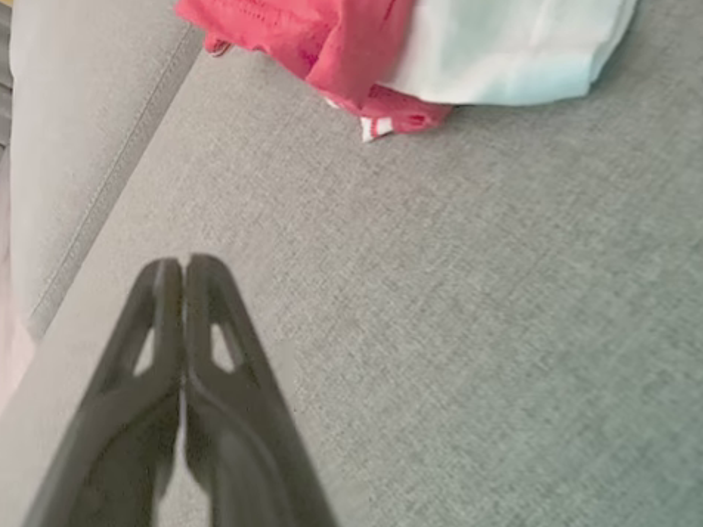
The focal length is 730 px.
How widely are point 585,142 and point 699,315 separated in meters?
0.048

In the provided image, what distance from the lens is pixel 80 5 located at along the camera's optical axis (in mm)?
882

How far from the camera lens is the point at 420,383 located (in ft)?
0.620

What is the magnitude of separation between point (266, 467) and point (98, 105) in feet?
2.179

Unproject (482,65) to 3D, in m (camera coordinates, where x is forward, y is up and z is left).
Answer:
(0.188, 0.049, -0.031)

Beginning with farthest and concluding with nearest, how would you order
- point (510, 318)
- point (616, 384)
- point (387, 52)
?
point (387, 52), point (510, 318), point (616, 384)

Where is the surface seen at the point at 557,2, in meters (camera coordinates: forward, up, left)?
(0.186, 0.063, -0.048)

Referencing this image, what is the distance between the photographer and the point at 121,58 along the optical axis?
25.85 inches

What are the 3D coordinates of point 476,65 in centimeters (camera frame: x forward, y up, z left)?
(18.8, 4.9, -3.0)

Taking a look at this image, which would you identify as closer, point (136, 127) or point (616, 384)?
point (616, 384)

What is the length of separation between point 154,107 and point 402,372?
49.7 cm

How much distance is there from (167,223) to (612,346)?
221 mm

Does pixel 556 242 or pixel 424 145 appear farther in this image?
pixel 424 145

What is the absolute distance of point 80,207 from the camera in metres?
0.655

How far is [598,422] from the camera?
6.20 inches

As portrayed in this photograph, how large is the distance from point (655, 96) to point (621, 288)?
4.3 cm

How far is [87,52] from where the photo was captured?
73.9 cm

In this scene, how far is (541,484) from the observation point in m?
0.161

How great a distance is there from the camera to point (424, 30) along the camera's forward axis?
195 mm

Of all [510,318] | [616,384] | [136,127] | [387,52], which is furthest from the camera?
[136,127]

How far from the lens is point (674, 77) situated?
0.171 metres

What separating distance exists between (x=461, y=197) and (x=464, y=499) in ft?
0.245
